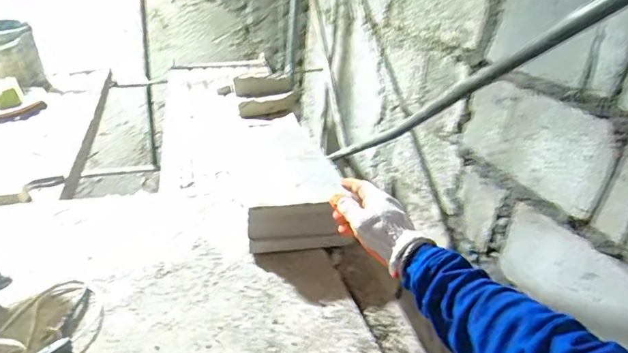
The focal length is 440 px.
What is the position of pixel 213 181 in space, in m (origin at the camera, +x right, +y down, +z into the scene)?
(-0.245, 0.013, 1.070)

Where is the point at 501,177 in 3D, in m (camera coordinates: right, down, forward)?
(0.426, 0.003, 1.030)

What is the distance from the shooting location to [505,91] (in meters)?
0.983

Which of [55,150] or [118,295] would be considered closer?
[118,295]

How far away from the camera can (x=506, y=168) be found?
100.8cm

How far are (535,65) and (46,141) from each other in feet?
3.962

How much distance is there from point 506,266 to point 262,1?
190.5cm

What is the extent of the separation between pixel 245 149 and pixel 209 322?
0.650m

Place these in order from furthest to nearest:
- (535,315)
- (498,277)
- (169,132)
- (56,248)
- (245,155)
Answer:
(169,132), (245,155), (498,277), (56,248), (535,315)

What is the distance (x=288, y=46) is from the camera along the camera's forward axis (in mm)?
1913

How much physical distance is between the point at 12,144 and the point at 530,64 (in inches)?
50.62

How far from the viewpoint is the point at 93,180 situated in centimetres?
233.7

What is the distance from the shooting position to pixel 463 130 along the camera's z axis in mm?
1151

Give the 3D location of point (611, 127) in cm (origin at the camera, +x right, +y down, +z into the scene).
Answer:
(49.5, -8.0, 76.5)

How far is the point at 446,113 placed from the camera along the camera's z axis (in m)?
1.209

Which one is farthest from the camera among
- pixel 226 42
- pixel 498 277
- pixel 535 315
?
pixel 226 42

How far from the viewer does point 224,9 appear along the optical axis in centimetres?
219.1

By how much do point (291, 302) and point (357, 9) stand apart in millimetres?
1311

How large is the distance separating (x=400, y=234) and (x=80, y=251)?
0.573 m

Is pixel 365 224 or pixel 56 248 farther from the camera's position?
pixel 56 248

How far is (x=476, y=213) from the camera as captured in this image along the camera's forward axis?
3.672 ft

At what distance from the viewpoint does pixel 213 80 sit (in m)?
1.661
